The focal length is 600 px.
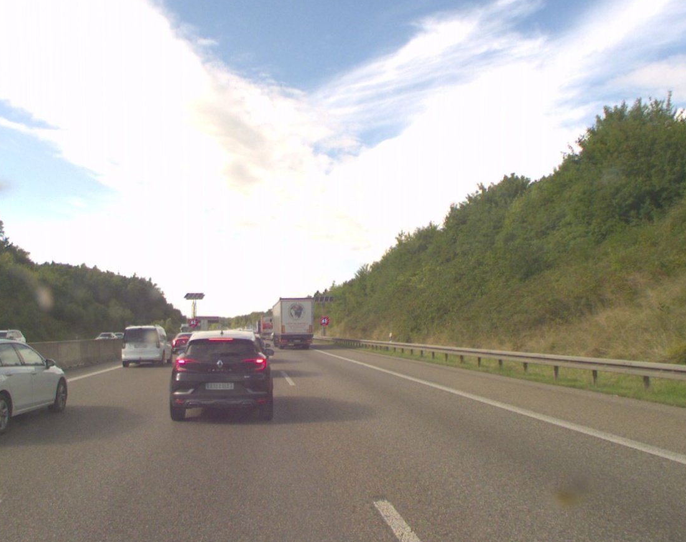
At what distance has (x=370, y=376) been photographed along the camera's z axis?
19.8m

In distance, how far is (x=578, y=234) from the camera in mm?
39578

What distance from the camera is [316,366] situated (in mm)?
24833

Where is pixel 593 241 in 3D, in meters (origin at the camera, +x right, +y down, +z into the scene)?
(13.79, -1.42, 37.34)

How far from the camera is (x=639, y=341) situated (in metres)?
21.0

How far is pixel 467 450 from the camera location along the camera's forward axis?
769 cm

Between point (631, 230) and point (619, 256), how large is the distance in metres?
4.24

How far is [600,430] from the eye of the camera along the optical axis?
9.34m

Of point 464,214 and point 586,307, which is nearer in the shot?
point 586,307

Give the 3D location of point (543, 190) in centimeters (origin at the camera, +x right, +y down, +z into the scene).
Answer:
(1700, -671, 5775)

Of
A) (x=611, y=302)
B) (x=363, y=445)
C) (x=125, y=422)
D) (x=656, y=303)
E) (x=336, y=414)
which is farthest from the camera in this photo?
(x=611, y=302)

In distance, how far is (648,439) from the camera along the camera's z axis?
861cm

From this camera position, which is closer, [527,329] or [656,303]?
[656,303]

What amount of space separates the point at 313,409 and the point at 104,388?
280 inches

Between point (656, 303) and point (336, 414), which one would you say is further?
point (656, 303)

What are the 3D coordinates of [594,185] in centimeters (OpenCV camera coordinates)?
(1551, -514, 4216)

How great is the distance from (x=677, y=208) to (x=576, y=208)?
8.42m

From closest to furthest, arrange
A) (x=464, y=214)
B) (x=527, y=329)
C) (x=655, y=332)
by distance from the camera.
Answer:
(x=655, y=332)
(x=527, y=329)
(x=464, y=214)

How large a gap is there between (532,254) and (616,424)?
93.3 feet

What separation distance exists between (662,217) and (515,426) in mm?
28031

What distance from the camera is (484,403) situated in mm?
12569

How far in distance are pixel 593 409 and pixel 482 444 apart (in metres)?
4.39

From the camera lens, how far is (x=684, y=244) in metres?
27.4
